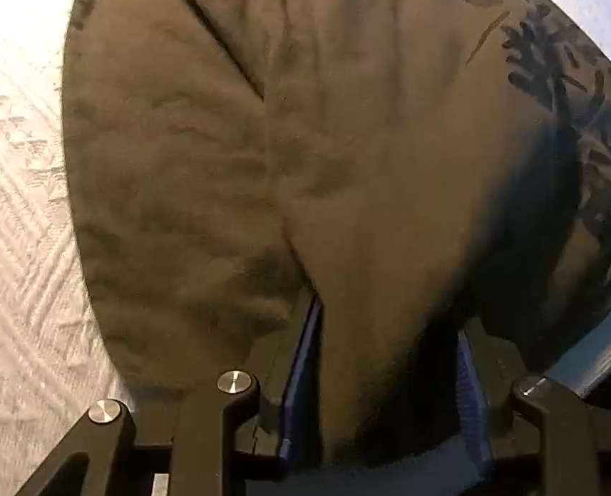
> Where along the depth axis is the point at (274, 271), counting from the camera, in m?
0.126 metres
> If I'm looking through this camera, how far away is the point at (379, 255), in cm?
11.5 centimetres
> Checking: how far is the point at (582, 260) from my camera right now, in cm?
13.6 centimetres
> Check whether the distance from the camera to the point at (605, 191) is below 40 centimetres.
yes
